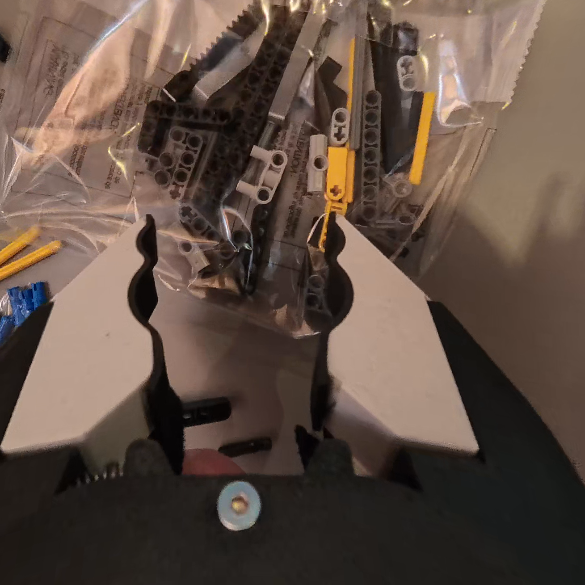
depth from camera for point (152, 28)
I need it in cm. Number only.

14.4

distance camera point (166, 76)
I need it in cm. Number only.

14.6

distance camera point (246, 222)
I need it in cm. Number only.

15.4

Give an estimate of the distance between point (246, 222) and point (550, 216). I need it in cm. Number only.

12.9

